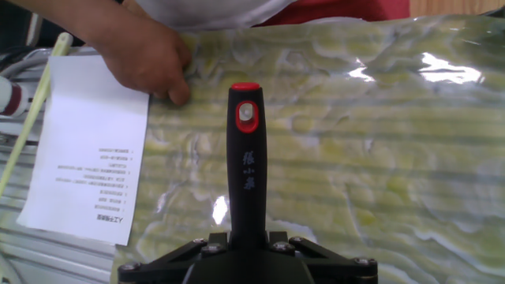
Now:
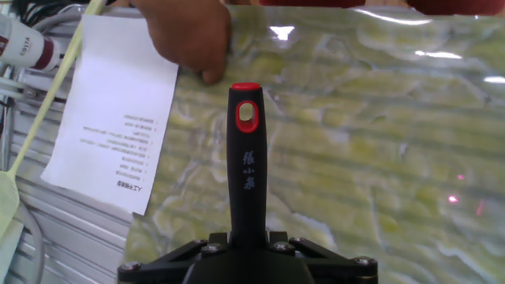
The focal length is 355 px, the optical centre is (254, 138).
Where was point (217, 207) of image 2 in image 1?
[200, 226]
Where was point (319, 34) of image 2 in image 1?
[279, 49]
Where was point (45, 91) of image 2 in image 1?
[16, 136]
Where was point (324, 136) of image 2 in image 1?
[295, 143]
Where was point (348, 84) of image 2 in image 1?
[311, 92]
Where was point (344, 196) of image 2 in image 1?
[321, 196]
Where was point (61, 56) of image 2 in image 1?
[30, 99]
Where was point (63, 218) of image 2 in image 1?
[43, 261]
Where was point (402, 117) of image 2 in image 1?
[364, 115]
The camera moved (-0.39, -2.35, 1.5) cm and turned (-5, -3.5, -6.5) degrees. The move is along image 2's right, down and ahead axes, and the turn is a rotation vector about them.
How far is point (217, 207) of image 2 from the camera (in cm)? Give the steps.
In image 1: (200, 226)
Lens distortion: small
Corrected for the turn = (200, 226) rotated by (5, 3.5, 6.5) degrees = (215, 188)
Disparity in y = 188 - 207 = -19 px
Pixels from centre = 188 - 138 = 50 px
Depth = (focal length · move down - pixels from centre · move ahead) / disparity = (355 · (-2.35) - 50 · 1.5) / (-19) = (-834.25 - 75) / (-19) = -909.25 / (-19) = 47.9 cm
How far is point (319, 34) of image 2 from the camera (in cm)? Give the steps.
In image 1: (279, 49)
Lens distortion: small
Corrected for the turn = (279, 49) rotated by (5, 3.5, 6.5) degrees = (314, 19)
Disparity in y = 19 - 34 = -15 px
Pixels from centre = 19 - 138 = -119 px
Depth = (focal length · move down - pixels from centre · move ahead) / disparity = (355 · (-2.35) - (-119) · 1.5) / (-15) = (-834.25 - (-178.5)) / (-15) = -655.75 / (-15) = 43.7 cm
